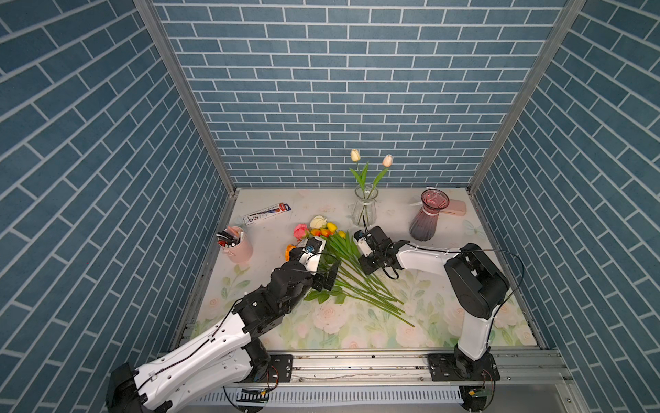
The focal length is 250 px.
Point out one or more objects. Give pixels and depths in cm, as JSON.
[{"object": "pale pink tulip", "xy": [387, 161], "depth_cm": 93.5}, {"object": "pink pen holder cup", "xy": [235, 243], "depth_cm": 89.6}, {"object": "aluminium base rail", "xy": [278, 376], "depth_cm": 73.6}]
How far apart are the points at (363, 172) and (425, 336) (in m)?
0.605
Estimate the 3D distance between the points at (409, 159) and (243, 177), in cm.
78.7
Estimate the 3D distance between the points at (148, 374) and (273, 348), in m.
0.413
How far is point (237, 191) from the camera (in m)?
1.245
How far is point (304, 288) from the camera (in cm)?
61.1
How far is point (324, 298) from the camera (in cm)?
85.3
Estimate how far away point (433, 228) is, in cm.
100.8
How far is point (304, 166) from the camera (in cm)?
117.6
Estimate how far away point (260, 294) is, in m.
0.567
